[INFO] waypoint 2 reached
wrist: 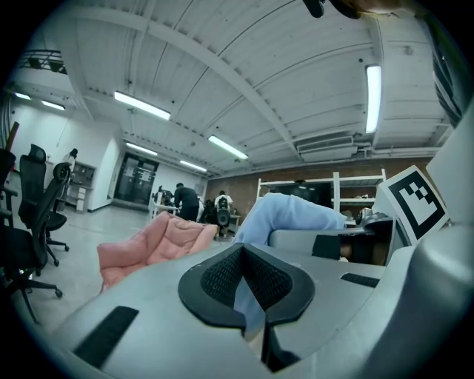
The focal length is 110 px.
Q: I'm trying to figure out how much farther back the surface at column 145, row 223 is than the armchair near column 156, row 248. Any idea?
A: approximately 2.09 m
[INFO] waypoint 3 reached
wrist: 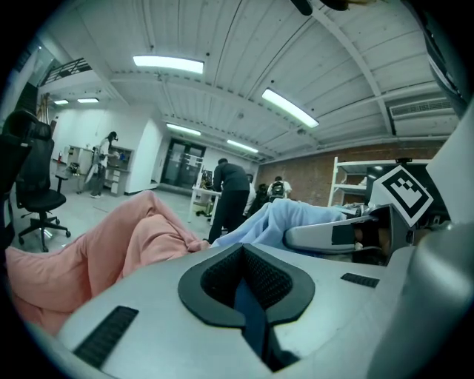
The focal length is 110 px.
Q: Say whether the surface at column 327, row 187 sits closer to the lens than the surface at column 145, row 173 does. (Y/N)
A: Y
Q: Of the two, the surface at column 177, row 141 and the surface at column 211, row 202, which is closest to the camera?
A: the surface at column 211, row 202
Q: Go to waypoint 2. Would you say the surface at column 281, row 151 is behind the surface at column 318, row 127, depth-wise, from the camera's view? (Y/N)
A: Y
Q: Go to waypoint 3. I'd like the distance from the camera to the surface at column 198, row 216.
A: approximately 2.76 m
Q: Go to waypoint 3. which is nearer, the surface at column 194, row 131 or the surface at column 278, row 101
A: the surface at column 278, row 101
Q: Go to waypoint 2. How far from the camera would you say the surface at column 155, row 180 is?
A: approximately 4.57 m
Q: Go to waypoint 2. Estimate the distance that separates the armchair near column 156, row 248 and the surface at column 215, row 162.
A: approximately 4.60 m
